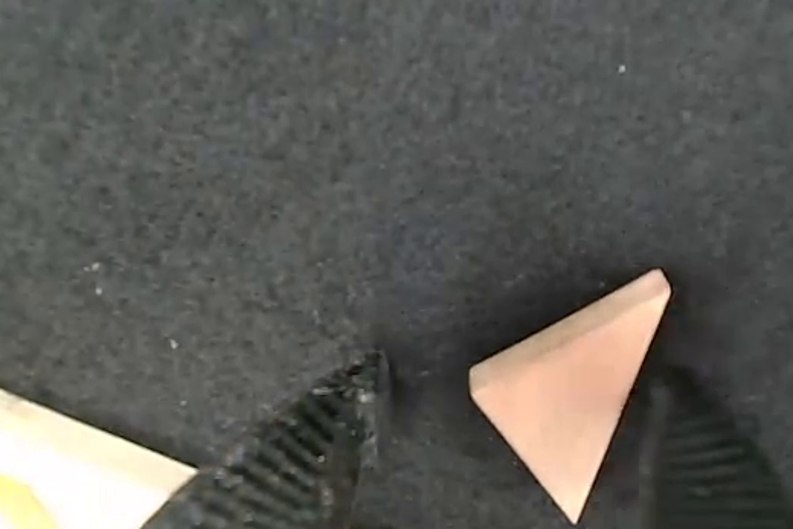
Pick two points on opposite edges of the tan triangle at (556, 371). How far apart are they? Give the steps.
Actual size: about 2.1 cm
Edge pixels: (504, 350), (625, 400)
Apparent size = sqrt((625 - 504)^2 + (400 - 350)^2) = 131 px
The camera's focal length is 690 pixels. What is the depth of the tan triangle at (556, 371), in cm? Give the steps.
Distance = focal length * actual size / apparent size = 690 * 2.1 / 131 = 11.1 cm
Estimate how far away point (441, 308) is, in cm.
11.7
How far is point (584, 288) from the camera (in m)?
0.115
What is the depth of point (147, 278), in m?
0.116
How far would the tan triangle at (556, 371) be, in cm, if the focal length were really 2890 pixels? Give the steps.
Distance = focal length * actual size / apparent size = 2890 * 2.1 / 131 = 46.3 cm
